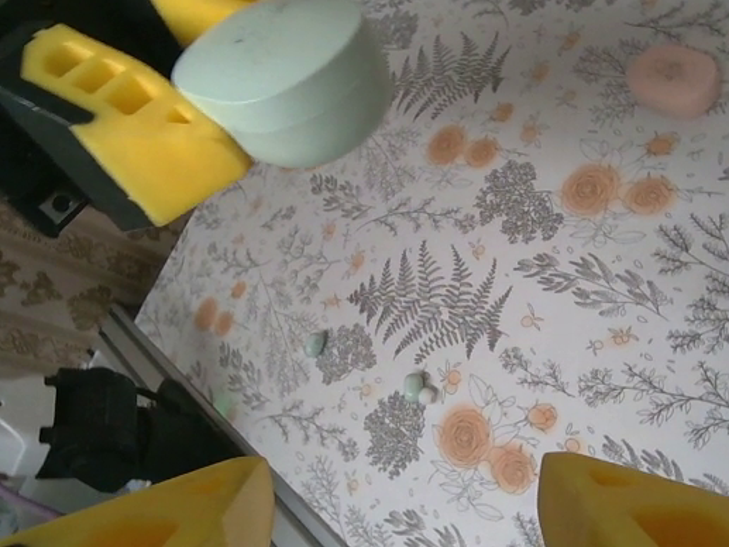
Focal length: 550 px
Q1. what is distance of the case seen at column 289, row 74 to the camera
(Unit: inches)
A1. 4.5

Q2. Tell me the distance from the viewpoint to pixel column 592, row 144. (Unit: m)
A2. 0.392

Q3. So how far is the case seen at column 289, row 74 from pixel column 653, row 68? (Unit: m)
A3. 0.331

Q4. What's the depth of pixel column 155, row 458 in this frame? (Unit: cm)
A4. 49.0

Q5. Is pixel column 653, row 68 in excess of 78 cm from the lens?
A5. nope

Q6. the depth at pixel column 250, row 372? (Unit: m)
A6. 0.546

